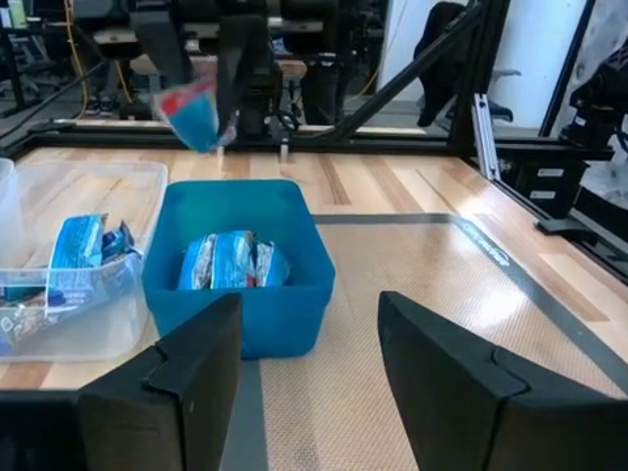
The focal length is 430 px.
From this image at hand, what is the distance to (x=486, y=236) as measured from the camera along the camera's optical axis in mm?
501

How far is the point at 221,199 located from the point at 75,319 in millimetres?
181

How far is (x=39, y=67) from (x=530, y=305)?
4.381 m

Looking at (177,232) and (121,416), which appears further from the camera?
(177,232)

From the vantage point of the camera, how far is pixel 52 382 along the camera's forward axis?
0.260 m

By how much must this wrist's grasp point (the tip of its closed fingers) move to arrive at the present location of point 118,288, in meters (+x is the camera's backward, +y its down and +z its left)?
(-0.168, 0.016, 0.134)

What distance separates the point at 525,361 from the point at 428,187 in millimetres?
574

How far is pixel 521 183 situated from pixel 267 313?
2.256ft

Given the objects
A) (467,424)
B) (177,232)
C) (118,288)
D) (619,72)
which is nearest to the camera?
(467,424)

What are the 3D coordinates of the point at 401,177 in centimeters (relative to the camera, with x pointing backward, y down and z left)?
(-65.6, -8.8, -13.0)

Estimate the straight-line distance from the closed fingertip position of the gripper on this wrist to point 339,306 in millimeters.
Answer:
255

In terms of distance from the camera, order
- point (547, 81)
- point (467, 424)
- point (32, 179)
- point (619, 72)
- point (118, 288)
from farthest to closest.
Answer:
1. point (547, 81)
2. point (619, 72)
3. point (32, 179)
4. point (118, 288)
5. point (467, 424)

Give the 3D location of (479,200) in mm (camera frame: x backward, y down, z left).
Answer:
(-593, -47, -221)

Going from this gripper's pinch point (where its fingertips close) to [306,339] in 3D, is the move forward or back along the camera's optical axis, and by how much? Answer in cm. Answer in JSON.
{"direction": "forward", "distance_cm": 18.0}

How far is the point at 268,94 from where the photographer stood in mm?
680

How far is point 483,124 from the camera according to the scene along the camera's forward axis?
27.69 inches

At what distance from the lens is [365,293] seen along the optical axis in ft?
1.248

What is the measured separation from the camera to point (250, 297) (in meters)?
0.258

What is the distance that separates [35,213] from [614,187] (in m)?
2.496

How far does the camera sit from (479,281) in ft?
1.360

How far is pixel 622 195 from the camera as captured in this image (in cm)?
215.6

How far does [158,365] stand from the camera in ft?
0.215

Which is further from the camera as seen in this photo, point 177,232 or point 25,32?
point 25,32

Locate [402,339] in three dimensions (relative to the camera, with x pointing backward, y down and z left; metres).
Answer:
(-0.092, 0.022, -0.019)

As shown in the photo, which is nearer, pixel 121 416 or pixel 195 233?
pixel 121 416

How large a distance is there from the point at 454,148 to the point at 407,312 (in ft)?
2.379

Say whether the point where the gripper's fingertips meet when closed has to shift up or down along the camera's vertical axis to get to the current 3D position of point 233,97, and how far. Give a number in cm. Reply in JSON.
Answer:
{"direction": "up", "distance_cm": 11.2}
